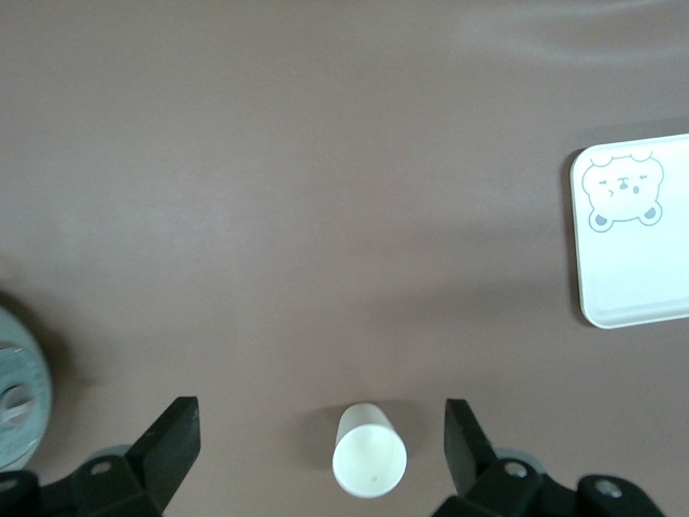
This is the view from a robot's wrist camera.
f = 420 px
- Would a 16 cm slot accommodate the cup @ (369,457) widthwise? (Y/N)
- Y.
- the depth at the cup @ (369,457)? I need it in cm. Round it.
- Close to 43 cm.
